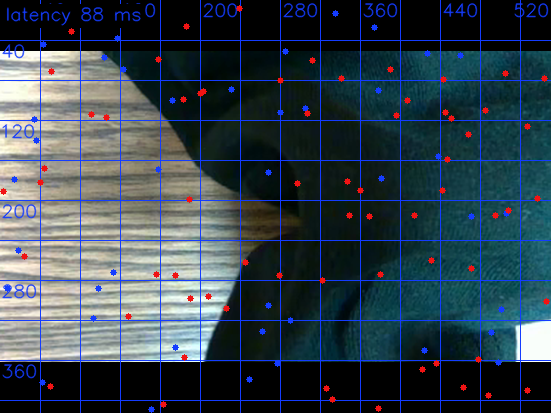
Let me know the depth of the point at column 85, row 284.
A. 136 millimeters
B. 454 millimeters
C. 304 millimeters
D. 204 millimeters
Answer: A
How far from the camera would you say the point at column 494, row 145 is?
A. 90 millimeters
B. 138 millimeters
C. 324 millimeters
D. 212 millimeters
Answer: A
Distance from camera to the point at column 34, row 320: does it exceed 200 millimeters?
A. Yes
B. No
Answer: B
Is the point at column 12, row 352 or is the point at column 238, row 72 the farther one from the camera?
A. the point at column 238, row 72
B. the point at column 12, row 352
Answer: B
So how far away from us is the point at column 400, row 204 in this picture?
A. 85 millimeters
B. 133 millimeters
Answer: A
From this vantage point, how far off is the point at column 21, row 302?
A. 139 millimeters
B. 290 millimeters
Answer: A
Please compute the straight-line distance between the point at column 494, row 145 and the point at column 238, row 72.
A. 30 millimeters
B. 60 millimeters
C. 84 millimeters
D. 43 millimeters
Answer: B
